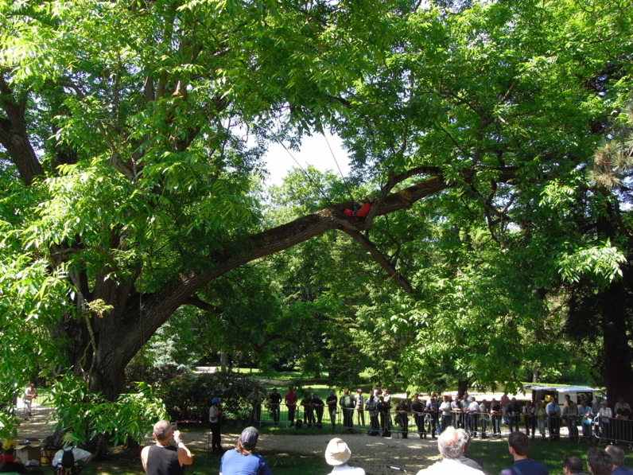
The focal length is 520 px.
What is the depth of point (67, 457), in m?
8.547
